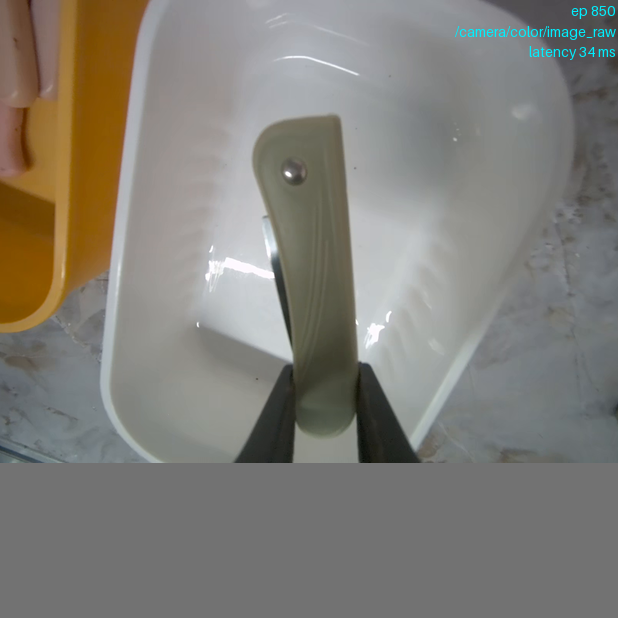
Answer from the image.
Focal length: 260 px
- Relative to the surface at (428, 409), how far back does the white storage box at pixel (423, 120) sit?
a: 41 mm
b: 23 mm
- b
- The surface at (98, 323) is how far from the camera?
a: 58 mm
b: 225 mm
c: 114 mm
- b
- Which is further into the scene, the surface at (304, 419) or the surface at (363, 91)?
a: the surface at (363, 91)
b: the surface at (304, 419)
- a
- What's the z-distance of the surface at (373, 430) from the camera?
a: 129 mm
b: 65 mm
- b
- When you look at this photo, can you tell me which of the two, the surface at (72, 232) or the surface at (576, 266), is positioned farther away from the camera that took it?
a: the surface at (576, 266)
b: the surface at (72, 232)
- a
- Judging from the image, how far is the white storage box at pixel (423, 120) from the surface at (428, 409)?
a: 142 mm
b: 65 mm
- a
